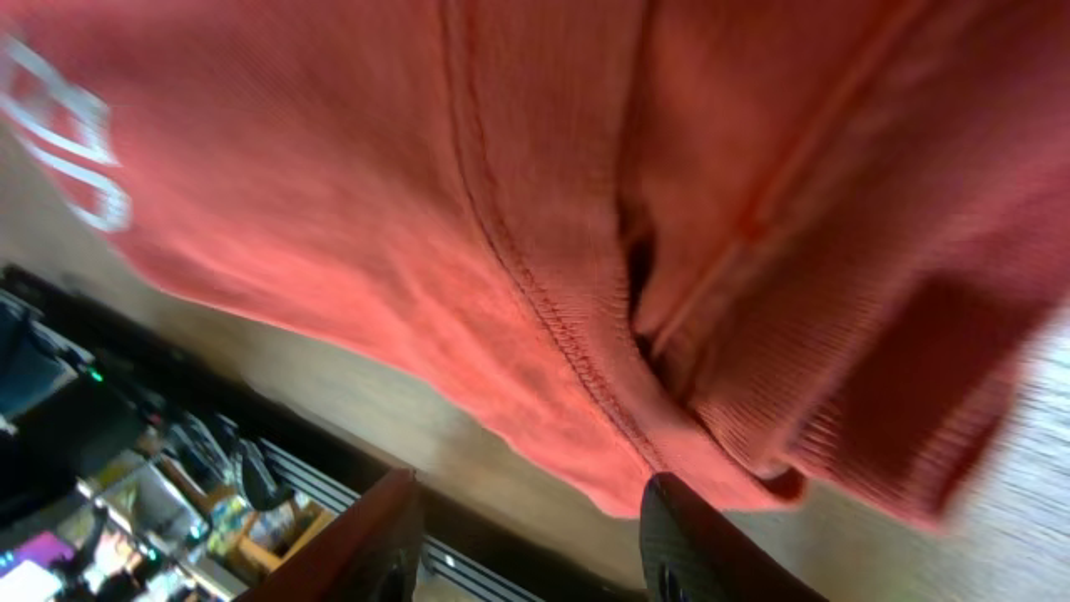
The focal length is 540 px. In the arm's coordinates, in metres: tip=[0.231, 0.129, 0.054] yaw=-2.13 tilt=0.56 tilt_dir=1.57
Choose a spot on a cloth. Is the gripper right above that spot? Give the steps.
Cloth: at (681, 218)
Where the gripper would land: (629, 327)
Gap right in the picture ≈ 0.004 m
Gap up in the picture ≈ 0.027 m
Picture right, in the arm's axes = (cos(yaw), sin(yaw)) = (cos(-2.13), sin(-2.13)) = (-0.531, -0.848)
Picture up, in the arm's axes = (-sin(yaw), cos(yaw)) = (0.848, -0.531)
Move = gap right · picture right + gap up · picture up = 0.004 · (-0.531, -0.848) + 0.027 · (0.848, -0.531) = (0.021, -0.018) m
New position = tip + move = (0.231, 0.129) + (0.021, -0.018) = (0.252, 0.111) m
Distance to move = √(0.021² + (-0.018)²) = 0.028 m
Lined up (within 0.02 m)? 0.028 ≥ 0.02, so no
